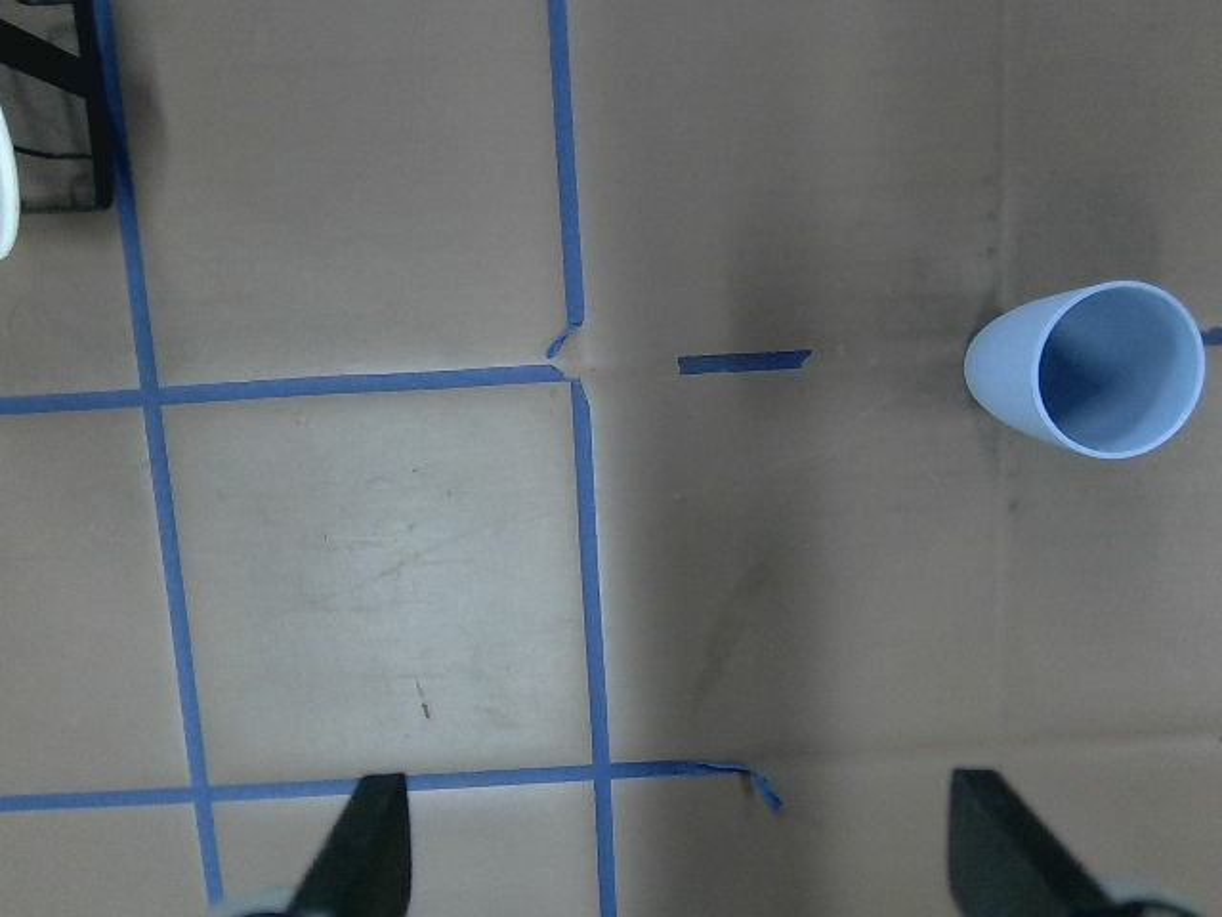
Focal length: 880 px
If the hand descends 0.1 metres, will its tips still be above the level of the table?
yes
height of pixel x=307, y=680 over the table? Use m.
0.000 metres
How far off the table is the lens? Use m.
0.497 metres
